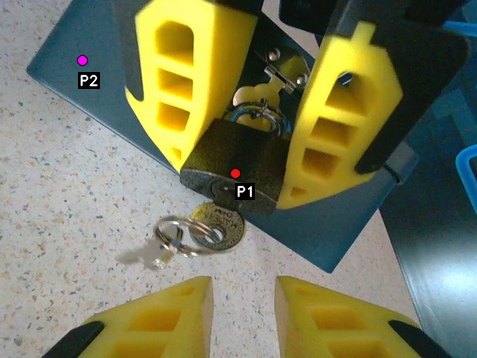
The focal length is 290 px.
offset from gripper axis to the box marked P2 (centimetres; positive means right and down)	(-6.5, -6.5)
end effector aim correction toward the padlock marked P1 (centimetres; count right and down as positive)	(-0.3, -3.7)
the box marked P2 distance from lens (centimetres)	11.6
